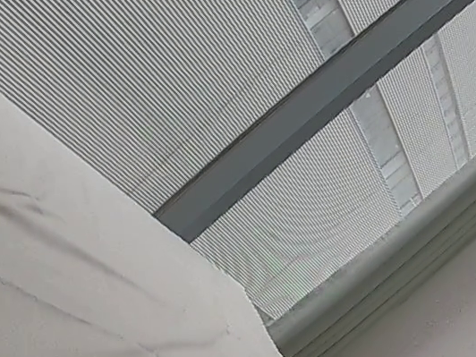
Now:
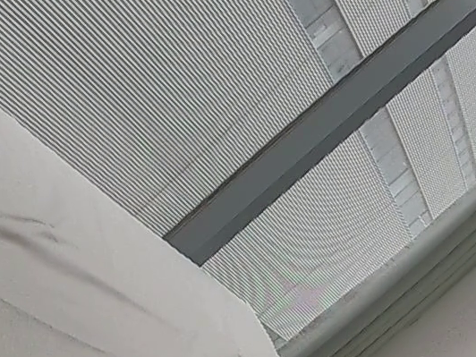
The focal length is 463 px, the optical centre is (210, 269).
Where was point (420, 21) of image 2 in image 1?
[412, 0]
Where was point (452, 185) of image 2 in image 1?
[443, 165]
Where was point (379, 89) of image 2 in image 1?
[369, 68]
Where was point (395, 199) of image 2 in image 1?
[387, 179]
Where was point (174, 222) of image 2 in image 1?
[163, 198]
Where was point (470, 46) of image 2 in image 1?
[461, 26]
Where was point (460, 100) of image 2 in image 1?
[453, 82]
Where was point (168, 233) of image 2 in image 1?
[158, 209]
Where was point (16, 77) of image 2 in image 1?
[3, 51]
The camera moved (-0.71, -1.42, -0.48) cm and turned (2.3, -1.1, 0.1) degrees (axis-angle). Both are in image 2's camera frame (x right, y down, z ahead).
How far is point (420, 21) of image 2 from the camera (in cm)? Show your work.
Match in image 1: (412, 0)
Lens distortion: too large to triangulate
Estimated depth ~ 140.2 cm
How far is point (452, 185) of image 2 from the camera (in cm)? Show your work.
Match in image 1: (443, 165)
Lens distortion: too large to triangulate
Estimated depth ~ 185.2 cm
